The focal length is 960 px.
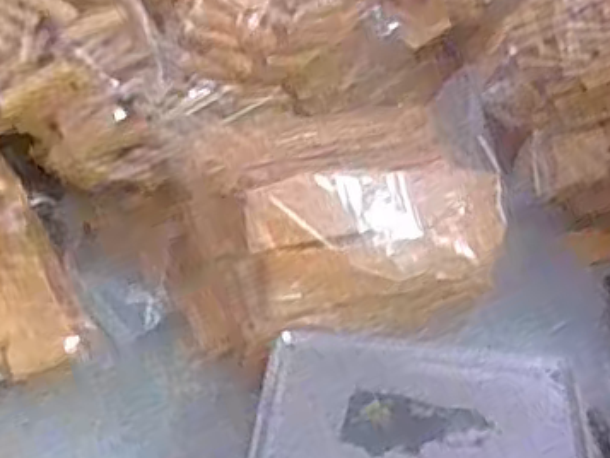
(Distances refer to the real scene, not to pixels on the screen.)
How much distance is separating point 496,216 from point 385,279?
207mm

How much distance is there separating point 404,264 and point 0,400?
48.2cm

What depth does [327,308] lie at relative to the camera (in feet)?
3.689

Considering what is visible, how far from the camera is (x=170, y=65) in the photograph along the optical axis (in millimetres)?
1230

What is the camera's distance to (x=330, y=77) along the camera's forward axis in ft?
4.627

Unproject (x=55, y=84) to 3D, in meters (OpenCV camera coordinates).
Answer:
(-0.292, -0.170, 1.162)

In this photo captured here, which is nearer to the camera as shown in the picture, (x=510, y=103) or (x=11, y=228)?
(x=11, y=228)

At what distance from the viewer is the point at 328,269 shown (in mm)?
1125

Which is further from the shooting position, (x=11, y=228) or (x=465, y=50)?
(x=465, y=50)

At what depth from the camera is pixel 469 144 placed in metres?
1.314

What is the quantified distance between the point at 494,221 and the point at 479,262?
70 millimetres

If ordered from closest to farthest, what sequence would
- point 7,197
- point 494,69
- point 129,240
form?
point 7,197
point 129,240
point 494,69

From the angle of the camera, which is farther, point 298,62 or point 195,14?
point 298,62

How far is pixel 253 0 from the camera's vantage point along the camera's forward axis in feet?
4.136

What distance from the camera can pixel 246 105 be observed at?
4.459ft

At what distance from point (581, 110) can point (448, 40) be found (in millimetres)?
230

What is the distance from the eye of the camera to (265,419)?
38.72 inches

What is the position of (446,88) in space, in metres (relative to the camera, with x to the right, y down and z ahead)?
(0.198, -0.197, 1.325)

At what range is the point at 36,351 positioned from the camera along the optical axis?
1.115m

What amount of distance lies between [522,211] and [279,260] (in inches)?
21.40

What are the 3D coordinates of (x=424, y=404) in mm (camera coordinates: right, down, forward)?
(128, 187, 1016)

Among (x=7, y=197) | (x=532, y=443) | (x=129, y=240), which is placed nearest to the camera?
(x=532, y=443)

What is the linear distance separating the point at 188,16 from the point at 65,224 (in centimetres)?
33.3
